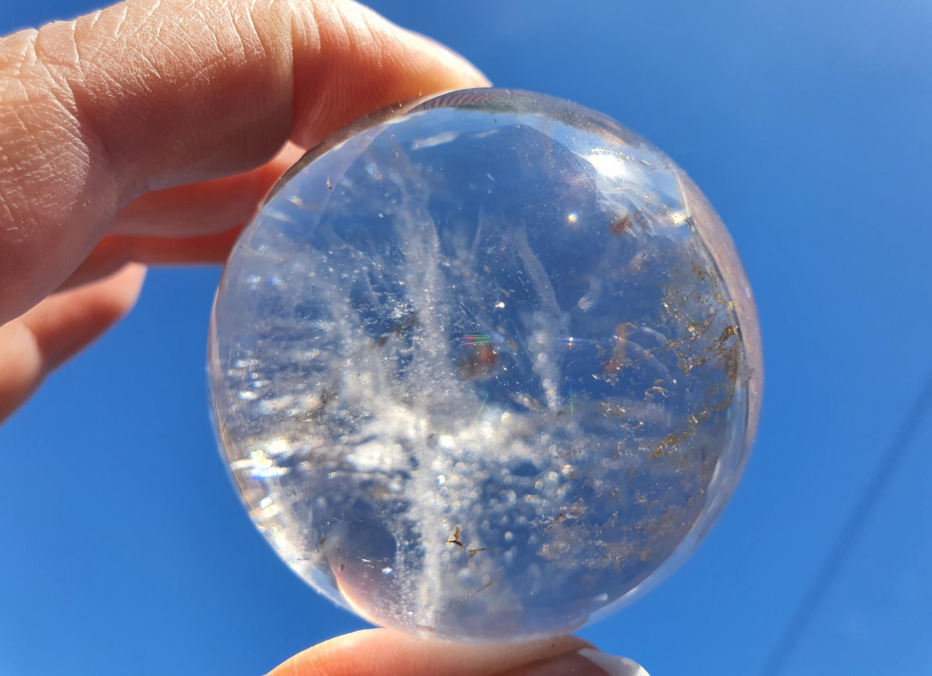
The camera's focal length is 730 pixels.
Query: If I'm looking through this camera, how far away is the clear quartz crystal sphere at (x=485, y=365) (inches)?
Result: 2.7 in
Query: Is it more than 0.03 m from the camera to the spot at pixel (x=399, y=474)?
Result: yes
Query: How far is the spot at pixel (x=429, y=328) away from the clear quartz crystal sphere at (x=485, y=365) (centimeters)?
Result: 0.7 cm
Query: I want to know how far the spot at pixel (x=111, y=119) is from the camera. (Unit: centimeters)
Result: 7.8 cm
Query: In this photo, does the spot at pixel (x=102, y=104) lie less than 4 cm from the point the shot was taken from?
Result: no
